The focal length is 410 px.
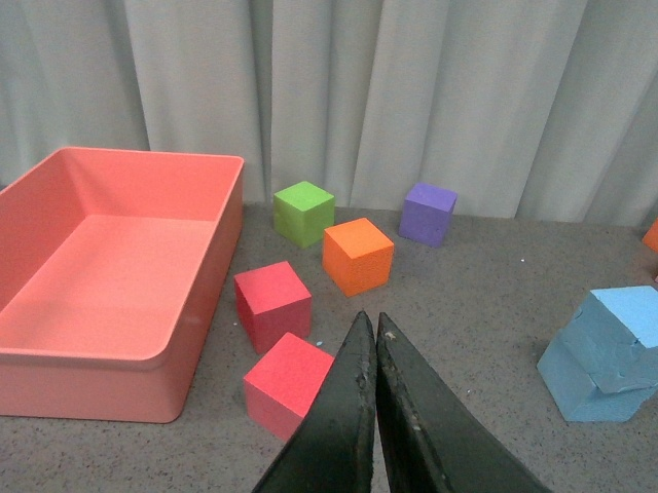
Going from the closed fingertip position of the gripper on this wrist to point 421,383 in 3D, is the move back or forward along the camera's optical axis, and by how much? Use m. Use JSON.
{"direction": "back", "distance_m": 0.028}

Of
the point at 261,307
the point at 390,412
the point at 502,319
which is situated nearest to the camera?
the point at 390,412

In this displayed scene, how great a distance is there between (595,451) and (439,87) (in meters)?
0.46

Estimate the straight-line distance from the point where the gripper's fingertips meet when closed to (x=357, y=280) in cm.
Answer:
38.2

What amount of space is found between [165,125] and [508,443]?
58.0cm

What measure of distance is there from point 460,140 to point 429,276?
8.42 inches

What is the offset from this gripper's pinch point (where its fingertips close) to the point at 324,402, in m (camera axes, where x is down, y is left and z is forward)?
(0.007, 0.011, -0.033)

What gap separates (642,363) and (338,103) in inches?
17.96

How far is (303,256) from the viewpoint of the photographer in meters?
0.55

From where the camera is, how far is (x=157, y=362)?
0.952 feet

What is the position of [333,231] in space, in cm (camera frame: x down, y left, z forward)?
(-2.5, -0.6, 49.2)

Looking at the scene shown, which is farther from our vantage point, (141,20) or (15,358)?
(141,20)

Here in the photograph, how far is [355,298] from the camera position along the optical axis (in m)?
0.49

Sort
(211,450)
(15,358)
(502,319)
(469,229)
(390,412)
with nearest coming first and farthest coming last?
1. (390,412)
2. (15,358)
3. (211,450)
4. (502,319)
5. (469,229)

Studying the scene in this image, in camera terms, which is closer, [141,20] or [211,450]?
[211,450]

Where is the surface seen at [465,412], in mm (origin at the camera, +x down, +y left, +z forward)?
(27, -23, 68)

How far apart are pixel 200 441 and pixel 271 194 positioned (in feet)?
1.29

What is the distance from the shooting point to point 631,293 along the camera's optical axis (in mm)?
337

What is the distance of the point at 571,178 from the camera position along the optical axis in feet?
2.04

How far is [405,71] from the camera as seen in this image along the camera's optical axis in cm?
52.2

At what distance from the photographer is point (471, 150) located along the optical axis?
1.974 feet

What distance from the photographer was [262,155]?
0.62 m

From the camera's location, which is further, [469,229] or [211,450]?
[469,229]

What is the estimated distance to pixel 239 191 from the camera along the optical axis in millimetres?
522

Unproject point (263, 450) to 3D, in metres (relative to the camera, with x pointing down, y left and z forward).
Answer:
(0.163, 0.053, 0.337)

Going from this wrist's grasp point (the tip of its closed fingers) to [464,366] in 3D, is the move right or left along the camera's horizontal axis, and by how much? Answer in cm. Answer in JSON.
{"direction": "right", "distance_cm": 12.9}

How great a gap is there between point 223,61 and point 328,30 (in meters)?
0.14
